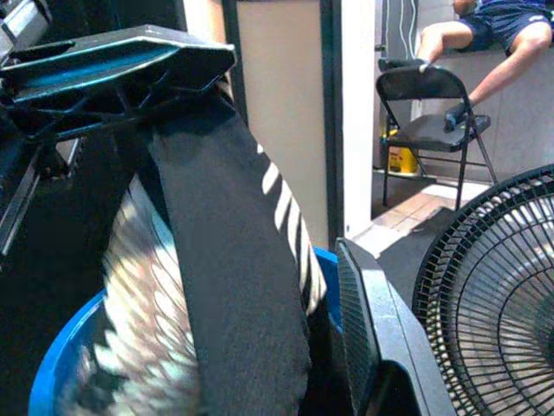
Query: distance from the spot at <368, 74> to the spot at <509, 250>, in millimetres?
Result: 976 mm
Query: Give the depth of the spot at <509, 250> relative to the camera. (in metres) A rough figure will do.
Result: 0.35 m
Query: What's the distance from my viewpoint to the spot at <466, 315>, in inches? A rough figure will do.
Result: 15 in
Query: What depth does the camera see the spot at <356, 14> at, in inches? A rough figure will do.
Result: 43 in
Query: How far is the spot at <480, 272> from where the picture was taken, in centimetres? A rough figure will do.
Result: 37 cm
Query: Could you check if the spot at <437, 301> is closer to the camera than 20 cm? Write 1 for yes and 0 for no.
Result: 0
